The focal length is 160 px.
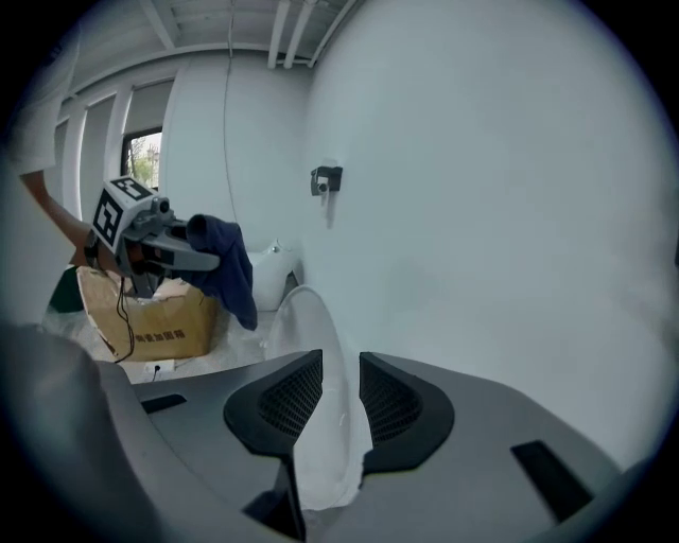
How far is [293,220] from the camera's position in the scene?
1671 millimetres

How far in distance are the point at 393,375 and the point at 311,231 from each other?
3.810 feet

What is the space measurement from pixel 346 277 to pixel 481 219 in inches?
21.04

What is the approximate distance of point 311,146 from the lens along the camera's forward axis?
108.5cm

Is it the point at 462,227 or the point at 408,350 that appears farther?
the point at 408,350

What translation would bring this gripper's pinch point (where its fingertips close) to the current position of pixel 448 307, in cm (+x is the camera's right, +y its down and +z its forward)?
(22.3, 1.2, 17.8)

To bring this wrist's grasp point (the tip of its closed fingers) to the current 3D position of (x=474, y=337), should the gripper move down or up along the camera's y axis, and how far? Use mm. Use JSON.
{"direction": "down", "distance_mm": 62}

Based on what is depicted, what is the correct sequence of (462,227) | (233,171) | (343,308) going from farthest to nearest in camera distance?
(233,171), (343,308), (462,227)

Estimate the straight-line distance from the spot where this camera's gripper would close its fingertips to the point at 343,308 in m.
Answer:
0.635

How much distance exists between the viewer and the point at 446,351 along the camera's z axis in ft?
0.930

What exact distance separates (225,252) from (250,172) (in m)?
1.713

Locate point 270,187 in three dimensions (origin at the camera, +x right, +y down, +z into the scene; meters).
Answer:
(-0.731, -0.902, 1.453)

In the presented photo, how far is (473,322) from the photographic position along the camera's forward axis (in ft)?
0.771

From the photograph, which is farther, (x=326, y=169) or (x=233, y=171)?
(x=233, y=171)

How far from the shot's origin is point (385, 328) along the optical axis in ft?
1.531

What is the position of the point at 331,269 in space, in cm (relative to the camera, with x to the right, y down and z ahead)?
(-4.9, -2.4, 83.4)

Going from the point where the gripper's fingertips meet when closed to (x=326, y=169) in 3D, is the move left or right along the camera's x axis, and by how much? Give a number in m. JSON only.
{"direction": "left", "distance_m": 0.060}

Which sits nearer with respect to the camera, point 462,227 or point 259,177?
point 462,227

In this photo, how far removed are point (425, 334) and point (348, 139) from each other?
79.8 cm

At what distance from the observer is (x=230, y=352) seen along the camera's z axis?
2.901 feet

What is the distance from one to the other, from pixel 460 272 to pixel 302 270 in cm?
133.5

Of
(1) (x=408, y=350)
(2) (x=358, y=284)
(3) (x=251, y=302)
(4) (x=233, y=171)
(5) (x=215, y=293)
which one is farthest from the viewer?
(4) (x=233, y=171)

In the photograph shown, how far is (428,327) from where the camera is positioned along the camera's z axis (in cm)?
32.9

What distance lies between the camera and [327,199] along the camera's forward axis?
0.729 meters

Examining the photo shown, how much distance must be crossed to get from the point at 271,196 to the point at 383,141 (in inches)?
56.88

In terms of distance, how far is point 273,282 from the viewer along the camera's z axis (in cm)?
120.4

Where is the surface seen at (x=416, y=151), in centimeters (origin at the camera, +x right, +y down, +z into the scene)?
(18.3, -30.1, 31.2)
